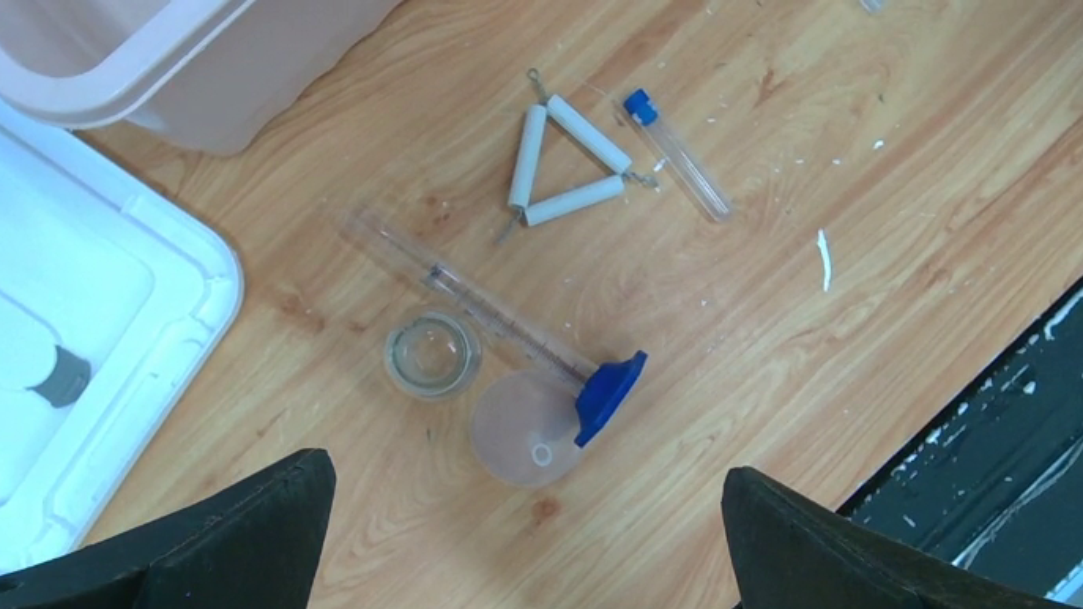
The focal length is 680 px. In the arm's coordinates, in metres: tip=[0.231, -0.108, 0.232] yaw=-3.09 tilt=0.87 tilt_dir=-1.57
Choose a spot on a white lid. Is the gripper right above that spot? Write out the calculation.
White lid: pixel (26, 261)
Where the gripper would land: (508, 419)
Error right in the image ≈ -0.251 m
Error up in the image ≈ 0.079 m
Image right, in the arm's axes = (cos(yaw), sin(yaw)) = (cos(-3.09), sin(-3.09)) = (-0.999, -0.052)
Image up, in the arm's axes = (-sin(yaw), cos(yaw)) = (0.052, -0.999)
Move = error right * image right + error up * image up = -0.251 * (-0.999, -0.052) + 0.079 * (0.052, -0.999) = (0.255, -0.066) m
Target = tip + move = (0.231, -0.108) + (0.255, -0.066) = (0.486, -0.174) m
Length of the move = sqrt(0.255^2 + (-0.066)^2) = 0.263 m
Lined up (within 0.02 m)? 0.263 >= 0.02, so no
